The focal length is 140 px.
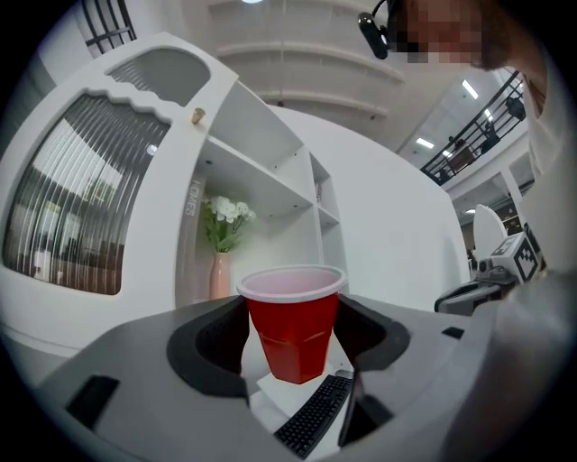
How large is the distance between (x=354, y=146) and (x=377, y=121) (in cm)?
402.7

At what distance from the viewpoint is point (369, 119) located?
3288mm

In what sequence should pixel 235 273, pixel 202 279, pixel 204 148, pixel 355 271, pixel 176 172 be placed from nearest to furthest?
pixel 176 172 → pixel 204 148 → pixel 202 279 → pixel 235 273 → pixel 355 271

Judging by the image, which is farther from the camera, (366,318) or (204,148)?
(204,148)

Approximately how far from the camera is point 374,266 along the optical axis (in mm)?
740

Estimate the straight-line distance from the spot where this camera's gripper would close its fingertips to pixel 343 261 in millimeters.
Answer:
609

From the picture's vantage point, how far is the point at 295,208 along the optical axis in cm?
51.6

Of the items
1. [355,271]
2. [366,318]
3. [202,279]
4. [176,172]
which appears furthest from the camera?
[355,271]

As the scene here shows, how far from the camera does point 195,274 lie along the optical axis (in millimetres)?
330

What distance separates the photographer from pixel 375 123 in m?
3.333

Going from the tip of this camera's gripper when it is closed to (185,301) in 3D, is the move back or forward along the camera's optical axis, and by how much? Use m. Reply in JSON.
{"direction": "forward", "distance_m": 0.063}

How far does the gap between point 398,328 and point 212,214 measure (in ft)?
1.162

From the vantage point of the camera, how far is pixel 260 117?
1.410 feet

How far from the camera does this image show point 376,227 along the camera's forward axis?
847mm

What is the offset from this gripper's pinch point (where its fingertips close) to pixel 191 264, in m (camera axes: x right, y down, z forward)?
(-0.173, 0.007, 0.088)

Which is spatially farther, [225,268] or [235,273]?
[235,273]

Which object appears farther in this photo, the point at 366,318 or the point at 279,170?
the point at 279,170

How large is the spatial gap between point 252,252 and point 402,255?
3.260 feet

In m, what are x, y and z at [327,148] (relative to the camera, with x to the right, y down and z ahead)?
(0.343, -0.727, 1.094)

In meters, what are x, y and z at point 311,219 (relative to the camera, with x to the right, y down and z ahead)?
(0.079, -0.034, 0.479)

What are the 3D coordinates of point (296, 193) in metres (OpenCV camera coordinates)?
(0.021, -0.110, 0.410)

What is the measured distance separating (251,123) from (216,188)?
335mm

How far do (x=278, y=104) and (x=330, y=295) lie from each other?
4819mm

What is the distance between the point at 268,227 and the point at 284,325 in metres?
0.534

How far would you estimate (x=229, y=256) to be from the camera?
43.5cm

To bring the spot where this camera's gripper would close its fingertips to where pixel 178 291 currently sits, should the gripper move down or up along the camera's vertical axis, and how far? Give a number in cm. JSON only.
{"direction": "down", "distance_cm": 4.6}

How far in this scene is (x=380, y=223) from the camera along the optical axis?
2.840 ft
